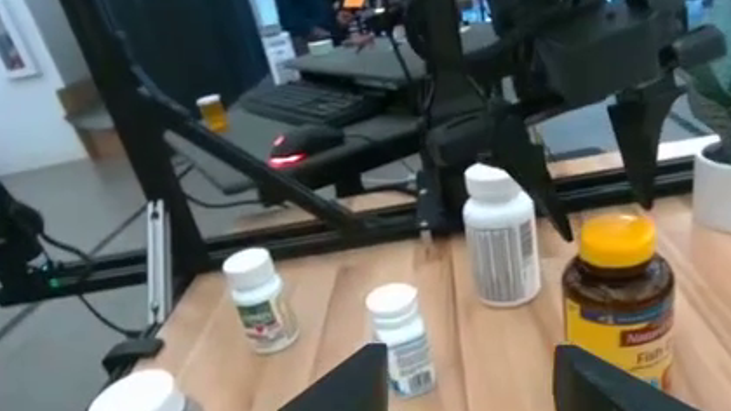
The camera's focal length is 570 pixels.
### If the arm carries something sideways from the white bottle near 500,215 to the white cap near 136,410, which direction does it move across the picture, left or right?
left

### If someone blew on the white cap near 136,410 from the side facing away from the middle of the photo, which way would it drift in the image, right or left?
right

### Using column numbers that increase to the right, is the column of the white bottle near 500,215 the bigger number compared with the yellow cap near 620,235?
no

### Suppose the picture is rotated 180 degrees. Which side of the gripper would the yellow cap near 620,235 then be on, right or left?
left

